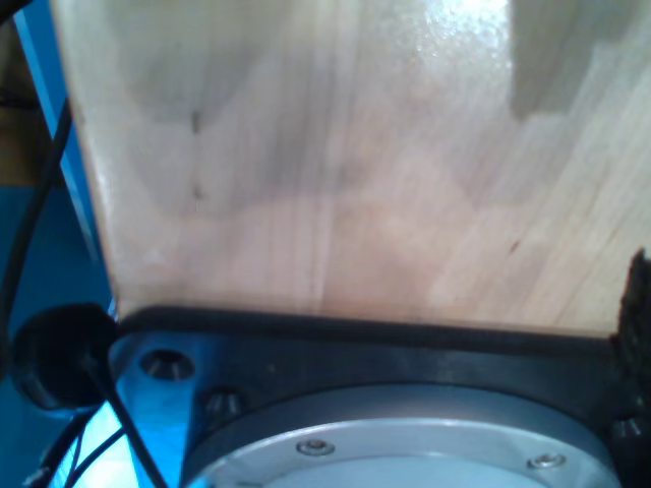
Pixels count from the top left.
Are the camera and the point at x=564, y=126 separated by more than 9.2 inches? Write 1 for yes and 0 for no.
0

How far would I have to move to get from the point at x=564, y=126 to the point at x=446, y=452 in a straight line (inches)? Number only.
3.1

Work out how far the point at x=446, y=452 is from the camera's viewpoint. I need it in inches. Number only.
5.5

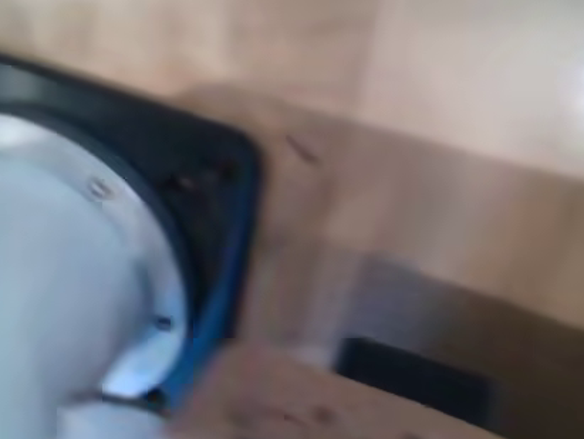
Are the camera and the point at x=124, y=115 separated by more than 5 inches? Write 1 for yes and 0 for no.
1

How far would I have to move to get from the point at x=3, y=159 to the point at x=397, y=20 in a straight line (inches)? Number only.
5.2

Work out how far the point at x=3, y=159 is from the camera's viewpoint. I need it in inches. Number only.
10.8

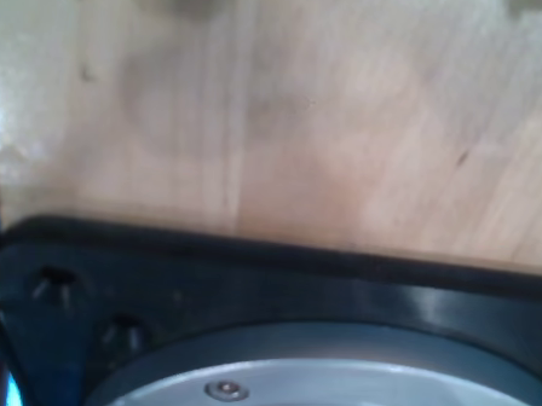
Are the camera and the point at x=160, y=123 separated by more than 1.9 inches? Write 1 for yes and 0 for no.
1

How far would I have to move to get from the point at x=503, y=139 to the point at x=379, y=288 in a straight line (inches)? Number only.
1.4

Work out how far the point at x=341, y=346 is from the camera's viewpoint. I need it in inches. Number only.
5.2

